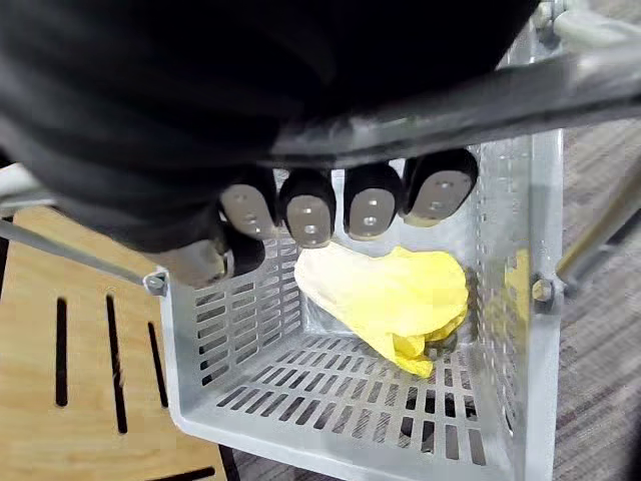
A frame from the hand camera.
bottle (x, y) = no bottle in this image
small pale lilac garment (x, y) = no small pale lilac garment in this image
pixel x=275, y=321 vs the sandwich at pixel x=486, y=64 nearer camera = sandwich not visible
